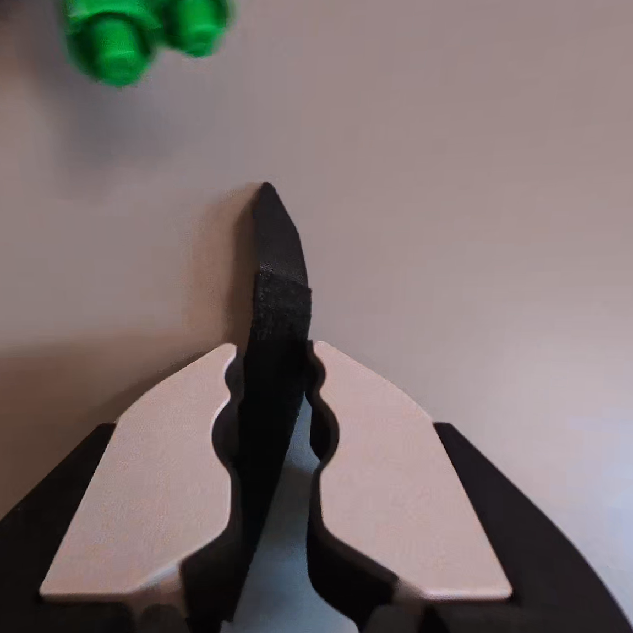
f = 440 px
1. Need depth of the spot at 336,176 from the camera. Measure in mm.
Roughly 163 millimetres from the viewpoint.
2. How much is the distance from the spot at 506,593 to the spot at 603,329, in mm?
Best guess: 118 millimetres.
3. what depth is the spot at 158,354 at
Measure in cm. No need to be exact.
About 15 centimetres from the camera.
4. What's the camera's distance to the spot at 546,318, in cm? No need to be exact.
Depth: 15 centimetres.
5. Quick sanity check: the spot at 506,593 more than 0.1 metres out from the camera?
No
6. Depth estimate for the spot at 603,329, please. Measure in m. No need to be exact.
Looks like 0.15 metres.
